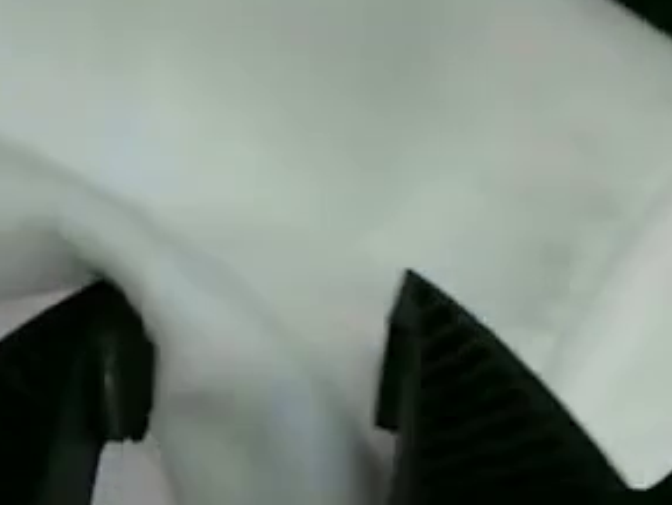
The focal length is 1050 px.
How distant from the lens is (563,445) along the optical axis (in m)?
0.115

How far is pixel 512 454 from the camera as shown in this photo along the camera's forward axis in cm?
11.2

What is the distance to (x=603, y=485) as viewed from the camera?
0.109m

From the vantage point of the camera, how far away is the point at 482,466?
0.110 meters
